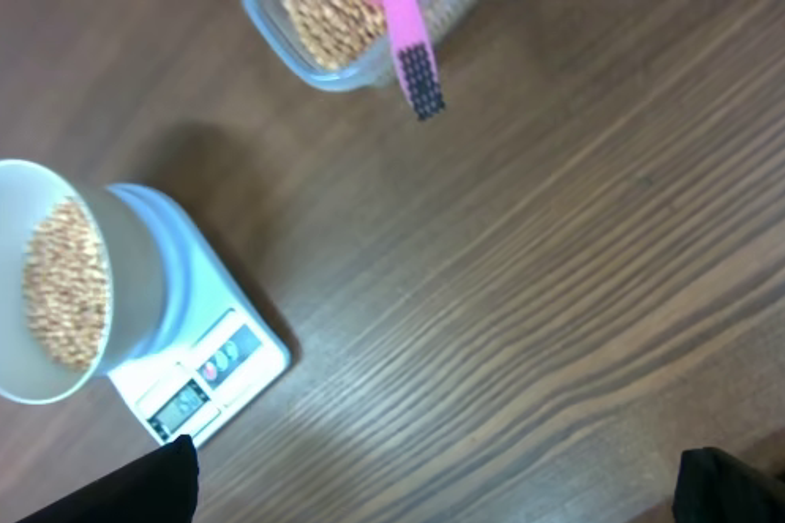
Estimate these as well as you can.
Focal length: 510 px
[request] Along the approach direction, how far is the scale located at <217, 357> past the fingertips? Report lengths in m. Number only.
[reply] 0.269
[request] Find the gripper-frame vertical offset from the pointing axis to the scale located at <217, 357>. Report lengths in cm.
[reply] down by 14.9
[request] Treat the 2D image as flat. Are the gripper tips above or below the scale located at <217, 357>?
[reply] below
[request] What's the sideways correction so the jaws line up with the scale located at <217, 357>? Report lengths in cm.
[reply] left by 18.1
